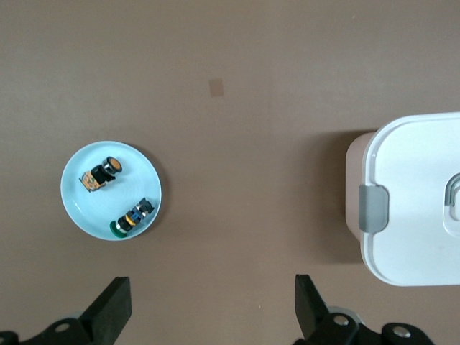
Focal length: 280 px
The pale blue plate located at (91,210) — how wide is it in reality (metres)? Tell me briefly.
The width across the pale blue plate located at (91,210) works out to 0.185 m.
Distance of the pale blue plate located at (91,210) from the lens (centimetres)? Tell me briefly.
The camera sees the pale blue plate located at (91,210) at a depth of 52.7 cm.
